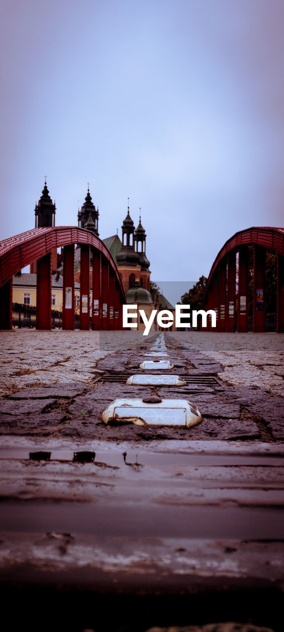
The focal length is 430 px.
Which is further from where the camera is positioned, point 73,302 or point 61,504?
point 73,302

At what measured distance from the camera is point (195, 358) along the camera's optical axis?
5379 mm

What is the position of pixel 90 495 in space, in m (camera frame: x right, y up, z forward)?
(-0.13, -0.45, 1.06)

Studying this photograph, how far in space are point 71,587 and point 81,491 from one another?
400 mm

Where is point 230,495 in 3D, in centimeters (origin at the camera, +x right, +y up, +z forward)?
(22, -45, 106)

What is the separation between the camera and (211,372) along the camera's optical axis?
3.89 m

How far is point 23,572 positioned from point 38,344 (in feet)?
23.1

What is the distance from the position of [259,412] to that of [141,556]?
4.81 ft

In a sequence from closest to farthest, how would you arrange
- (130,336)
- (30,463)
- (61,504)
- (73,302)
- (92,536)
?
(92,536)
(61,504)
(30,463)
(130,336)
(73,302)

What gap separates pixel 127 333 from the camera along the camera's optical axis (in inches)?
799

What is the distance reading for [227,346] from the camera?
814 cm

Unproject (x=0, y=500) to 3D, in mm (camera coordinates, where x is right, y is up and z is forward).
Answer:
(-338, -442, 1020)

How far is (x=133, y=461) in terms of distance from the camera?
4.45ft

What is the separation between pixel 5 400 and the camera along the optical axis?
2387 mm

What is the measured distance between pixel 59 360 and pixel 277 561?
13.5 ft

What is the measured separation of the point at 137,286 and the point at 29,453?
65.8 meters

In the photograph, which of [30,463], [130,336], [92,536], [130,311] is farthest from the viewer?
[130,311]

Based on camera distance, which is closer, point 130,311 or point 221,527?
point 221,527

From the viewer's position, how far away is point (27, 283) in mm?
51438

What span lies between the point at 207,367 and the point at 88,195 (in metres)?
71.4

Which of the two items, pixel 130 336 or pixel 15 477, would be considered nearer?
pixel 15 477

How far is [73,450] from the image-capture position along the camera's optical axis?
1.47m

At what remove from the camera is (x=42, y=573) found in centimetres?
73
